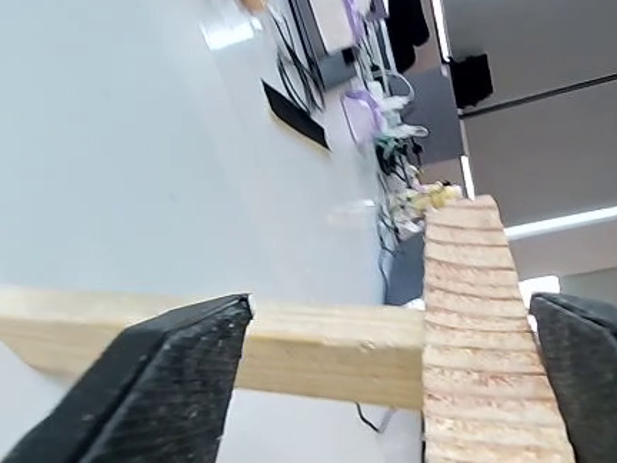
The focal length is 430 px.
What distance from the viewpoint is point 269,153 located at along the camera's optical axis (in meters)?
0.541

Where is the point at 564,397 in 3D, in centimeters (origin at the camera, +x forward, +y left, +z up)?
(7.5, -5.0, -3.2)

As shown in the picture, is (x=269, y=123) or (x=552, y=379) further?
(x=269, y=123)

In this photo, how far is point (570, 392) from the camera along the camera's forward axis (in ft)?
0.239

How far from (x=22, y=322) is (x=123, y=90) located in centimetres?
18.8

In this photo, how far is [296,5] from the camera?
725 mm

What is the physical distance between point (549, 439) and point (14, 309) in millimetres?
225

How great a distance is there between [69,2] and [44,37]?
0.039 m

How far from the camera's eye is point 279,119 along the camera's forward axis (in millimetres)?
592

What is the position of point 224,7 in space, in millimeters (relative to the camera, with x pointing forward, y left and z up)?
(517, 85, 238)

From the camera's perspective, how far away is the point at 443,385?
0.087 meters

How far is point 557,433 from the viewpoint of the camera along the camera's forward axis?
0.236 feet

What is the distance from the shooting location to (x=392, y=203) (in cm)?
117.0

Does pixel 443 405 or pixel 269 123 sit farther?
pixel 269 123

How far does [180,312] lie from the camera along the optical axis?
89mm

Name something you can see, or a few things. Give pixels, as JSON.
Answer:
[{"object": "crossbar", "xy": [314, 350]}]

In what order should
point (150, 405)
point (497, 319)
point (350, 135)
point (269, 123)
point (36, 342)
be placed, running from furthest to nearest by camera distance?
point (350, 135) → point (269, 123) → point (36, 342) → point (497, 319) → point (150, 405)

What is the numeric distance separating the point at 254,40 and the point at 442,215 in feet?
1.622
